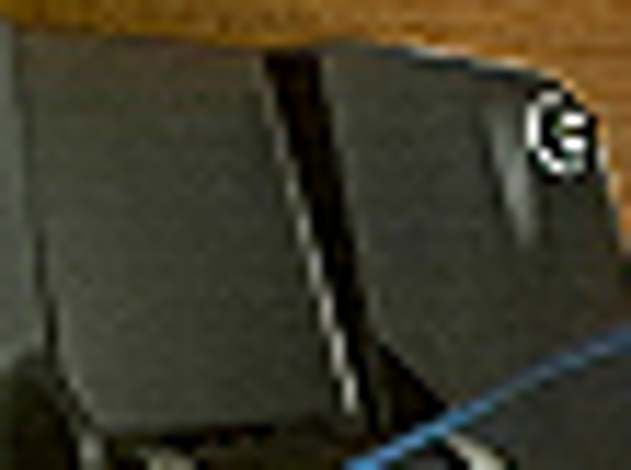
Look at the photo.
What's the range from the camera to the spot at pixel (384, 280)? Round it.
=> 0.60m
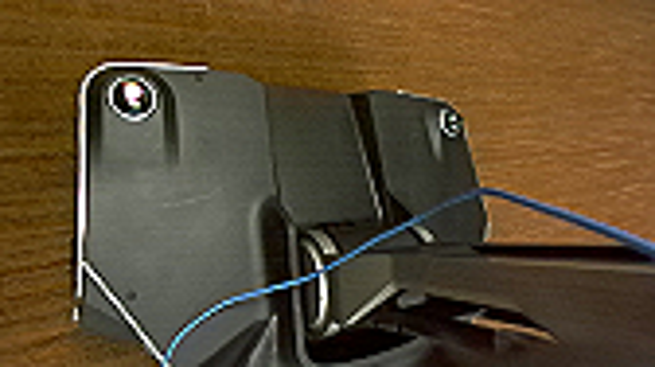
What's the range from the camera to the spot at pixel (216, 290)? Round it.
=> 0.42m
